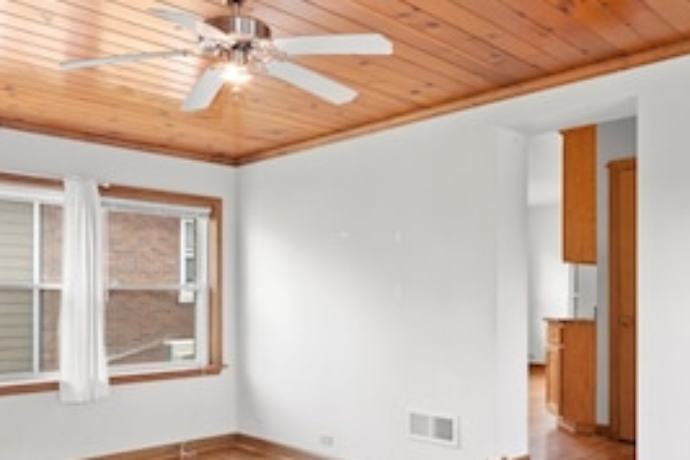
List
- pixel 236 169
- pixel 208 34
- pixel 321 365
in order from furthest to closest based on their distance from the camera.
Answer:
pixel 236 169 → pixel 321 365 → pixel 208 34

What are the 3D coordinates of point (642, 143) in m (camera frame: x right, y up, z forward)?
(1.46, 0.40, 3.47)

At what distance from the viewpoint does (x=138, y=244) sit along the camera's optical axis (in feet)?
18.1

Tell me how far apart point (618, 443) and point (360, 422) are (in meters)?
1.95

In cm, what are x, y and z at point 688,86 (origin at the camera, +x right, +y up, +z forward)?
(161, 65, 334)

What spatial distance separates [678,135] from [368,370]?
2.44 m

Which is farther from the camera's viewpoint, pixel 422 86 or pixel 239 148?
pixel 239 148

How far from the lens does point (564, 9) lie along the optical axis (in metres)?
2.99

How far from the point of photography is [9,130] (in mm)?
4731

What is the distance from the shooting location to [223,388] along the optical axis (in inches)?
224

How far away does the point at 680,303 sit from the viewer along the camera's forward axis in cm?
325

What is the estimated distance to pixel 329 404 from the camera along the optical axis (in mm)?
4968

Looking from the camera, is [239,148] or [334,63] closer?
[334,63]

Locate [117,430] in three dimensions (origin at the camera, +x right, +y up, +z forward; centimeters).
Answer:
(-168, -150, 502)

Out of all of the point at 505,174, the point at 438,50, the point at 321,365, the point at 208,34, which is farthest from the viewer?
the point at 321,365

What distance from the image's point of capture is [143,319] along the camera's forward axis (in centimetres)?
551

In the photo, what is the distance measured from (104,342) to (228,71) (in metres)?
2.91

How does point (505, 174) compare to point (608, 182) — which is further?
point (608, 182)

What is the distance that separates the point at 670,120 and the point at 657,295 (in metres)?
0.84

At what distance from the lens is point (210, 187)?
580cm

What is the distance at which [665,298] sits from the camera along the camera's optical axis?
330cm

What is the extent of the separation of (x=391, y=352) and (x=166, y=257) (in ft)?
7.10

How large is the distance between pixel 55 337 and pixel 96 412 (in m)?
0.62
